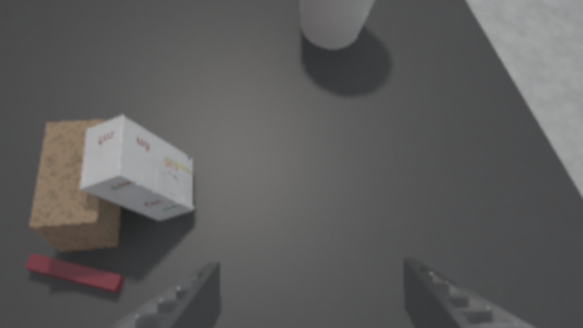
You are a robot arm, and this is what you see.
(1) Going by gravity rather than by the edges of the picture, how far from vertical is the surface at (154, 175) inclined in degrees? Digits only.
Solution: 29
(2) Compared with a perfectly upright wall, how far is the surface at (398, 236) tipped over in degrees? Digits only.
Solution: 90
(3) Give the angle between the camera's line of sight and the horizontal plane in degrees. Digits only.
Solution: 63
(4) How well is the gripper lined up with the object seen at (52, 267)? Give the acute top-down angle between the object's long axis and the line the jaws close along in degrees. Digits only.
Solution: 13
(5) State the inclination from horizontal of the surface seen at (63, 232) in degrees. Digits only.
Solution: 89
